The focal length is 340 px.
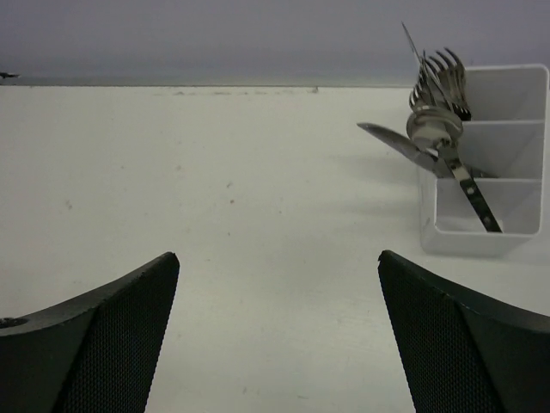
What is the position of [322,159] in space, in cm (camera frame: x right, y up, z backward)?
(5.7, 7.3, -47.0)

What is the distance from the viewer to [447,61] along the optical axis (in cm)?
29.2

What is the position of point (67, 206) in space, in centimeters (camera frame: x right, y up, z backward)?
(-33.2, 0.9, -51.7)

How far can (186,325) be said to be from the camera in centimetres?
40.7

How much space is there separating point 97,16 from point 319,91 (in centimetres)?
37.4

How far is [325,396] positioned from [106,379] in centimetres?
31.3

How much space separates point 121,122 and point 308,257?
0.402m

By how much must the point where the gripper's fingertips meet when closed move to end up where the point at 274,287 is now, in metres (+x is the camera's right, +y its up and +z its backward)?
(-0.007, -0.073, -0.258)

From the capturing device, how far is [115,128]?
568 millimetres

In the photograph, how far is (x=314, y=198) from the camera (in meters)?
0.448

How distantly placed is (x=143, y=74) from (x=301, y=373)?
1.863 feet

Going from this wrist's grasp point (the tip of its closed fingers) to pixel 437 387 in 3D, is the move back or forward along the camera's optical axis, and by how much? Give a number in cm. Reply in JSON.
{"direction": "back", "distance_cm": 5.3}

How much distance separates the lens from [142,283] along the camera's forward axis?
113 mm

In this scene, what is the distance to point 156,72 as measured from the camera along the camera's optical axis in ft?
2.000

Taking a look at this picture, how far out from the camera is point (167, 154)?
52.4cm

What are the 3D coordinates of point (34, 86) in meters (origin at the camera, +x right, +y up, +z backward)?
(-0.488, 0.247, -0.659)

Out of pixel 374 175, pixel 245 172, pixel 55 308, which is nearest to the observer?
pixel 55 308

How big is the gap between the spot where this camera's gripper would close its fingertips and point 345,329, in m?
0.261

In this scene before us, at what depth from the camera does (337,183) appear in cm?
45.1

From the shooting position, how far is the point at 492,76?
12.78 inches

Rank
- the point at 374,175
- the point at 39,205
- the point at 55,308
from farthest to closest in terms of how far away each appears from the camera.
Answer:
the point at 39,205
the point at 374,175
the point at 55,308

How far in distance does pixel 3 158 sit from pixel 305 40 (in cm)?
55.8

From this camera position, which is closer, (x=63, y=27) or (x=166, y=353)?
(x=166, y=353)

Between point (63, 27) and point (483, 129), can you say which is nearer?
point (483, 129)

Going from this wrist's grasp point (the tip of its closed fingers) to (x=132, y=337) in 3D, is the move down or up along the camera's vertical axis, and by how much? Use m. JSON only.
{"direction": "down", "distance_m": 0.021}

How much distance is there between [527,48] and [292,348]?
1.634 feet

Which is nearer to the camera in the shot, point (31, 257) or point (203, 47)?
point (31, 257)
